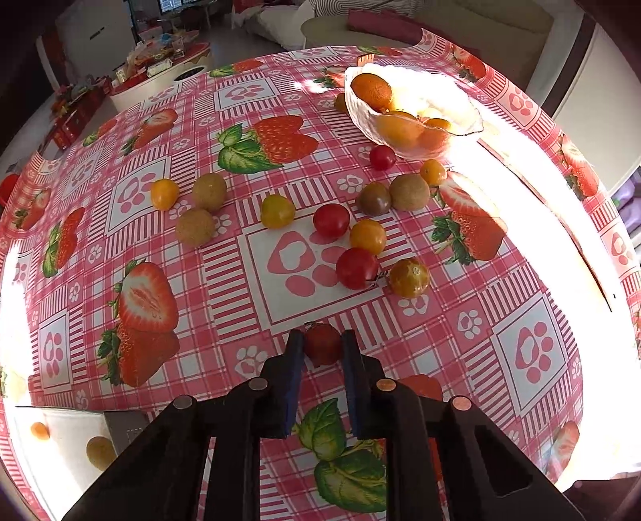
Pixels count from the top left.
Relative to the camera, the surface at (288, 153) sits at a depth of 18.3cm.
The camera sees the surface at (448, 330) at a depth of 13.1cm.
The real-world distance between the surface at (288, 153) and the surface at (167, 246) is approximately 11.8cm.
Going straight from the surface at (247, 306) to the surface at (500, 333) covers 16.1cm.
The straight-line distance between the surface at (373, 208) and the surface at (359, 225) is 2.0cm.
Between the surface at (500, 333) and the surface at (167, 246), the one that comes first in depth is the surface at (500, 333).
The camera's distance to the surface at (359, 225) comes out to 13.7cm.
